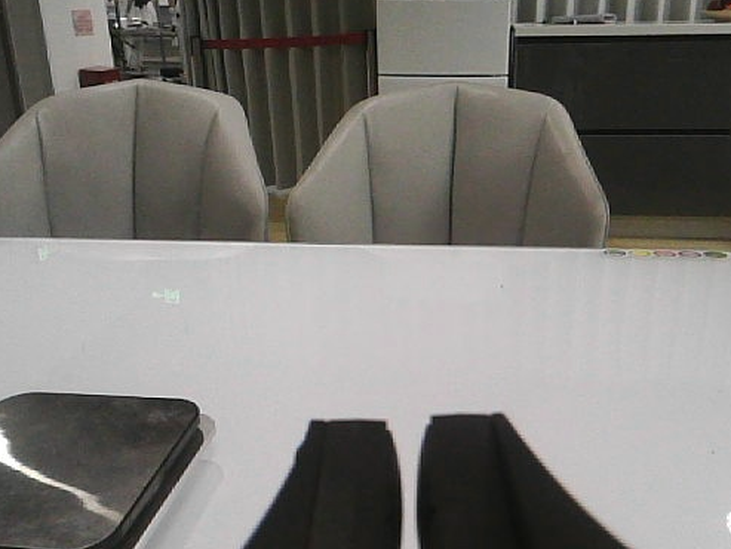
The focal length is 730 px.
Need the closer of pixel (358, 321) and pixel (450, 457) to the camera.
pixel (450, 457)
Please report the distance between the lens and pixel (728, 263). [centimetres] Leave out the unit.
80.1
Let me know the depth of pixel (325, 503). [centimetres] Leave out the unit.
9.7
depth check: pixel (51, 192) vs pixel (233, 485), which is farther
pixel (51, 192)
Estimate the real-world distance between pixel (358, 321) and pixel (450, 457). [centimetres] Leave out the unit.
57.5
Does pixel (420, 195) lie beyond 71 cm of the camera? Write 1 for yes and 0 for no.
1
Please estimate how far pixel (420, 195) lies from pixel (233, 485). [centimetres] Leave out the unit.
78.9
